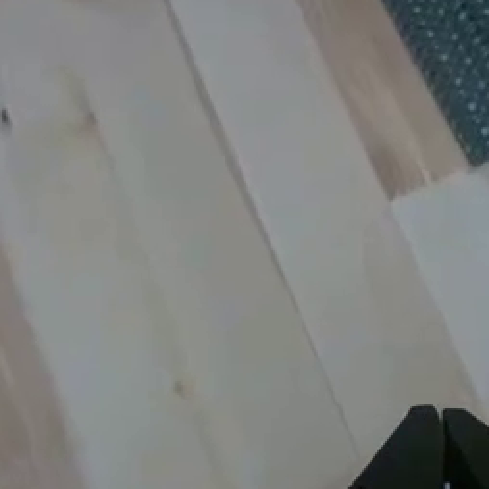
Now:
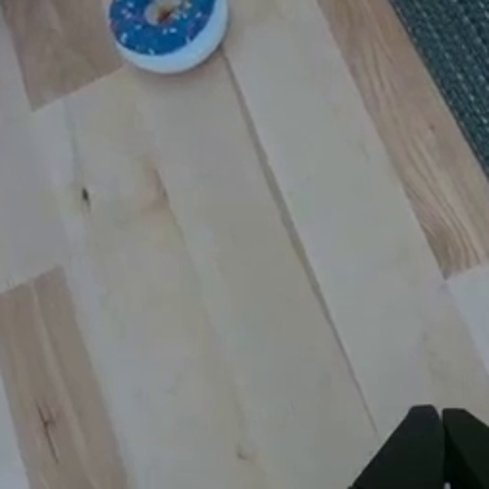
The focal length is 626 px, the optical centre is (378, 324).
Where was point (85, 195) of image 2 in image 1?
[5, 117]
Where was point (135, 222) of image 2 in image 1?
[60, 145]
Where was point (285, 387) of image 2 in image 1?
[224, 317]
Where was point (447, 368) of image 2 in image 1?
[391, 294]
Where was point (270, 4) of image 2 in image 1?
out of view
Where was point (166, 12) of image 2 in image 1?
out of view
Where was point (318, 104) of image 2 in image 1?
[254, 17]
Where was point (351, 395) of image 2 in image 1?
[292, 324]
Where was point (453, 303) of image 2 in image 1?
[397, 227]
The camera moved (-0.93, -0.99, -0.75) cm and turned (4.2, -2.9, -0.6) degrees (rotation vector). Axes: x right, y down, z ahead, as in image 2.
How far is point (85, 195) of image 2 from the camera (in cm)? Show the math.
Same point in image 1: (5, 117)
Lens distortion: too large to triangulate
Depth by eye ≈ 26.0 cm
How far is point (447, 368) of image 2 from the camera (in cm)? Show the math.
Same point in image 1: (391, 294)
Lens distortion: small
Corrected for the turn = (391, 294) rotated by (-4.2, 2.9, 0.6) degrees = (423, 340)
Disparity in y = 340 − 368 = -28 px
Pixels from centre = 340 − 324 = 16 px
Depth = (focal length × move down − pixels from centre × move ahead) / disparity = (626 × (-0.99) − 16 × (-0.75)) / (-28) = (-619.74 − (-12)) / (-28) = -607.74 / (-28) = 21.7 cm
